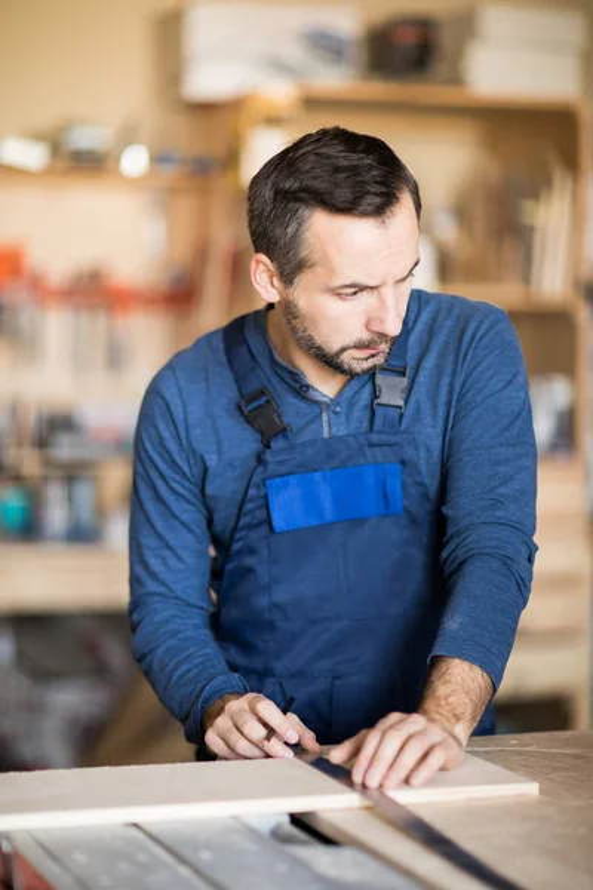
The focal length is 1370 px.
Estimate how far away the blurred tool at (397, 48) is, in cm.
436.7
